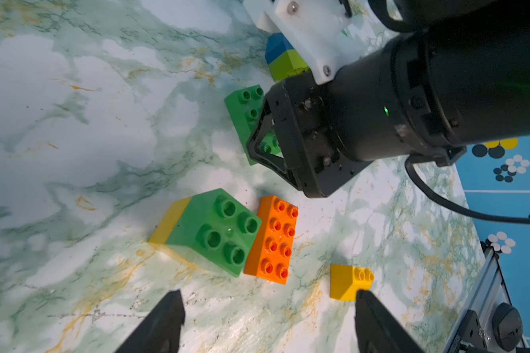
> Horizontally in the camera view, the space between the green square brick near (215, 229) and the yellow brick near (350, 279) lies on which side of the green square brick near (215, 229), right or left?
Right
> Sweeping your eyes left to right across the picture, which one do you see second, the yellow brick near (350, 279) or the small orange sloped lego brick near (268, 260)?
The yellow brick
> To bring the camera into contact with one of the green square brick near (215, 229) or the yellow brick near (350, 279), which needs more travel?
The yellow brick
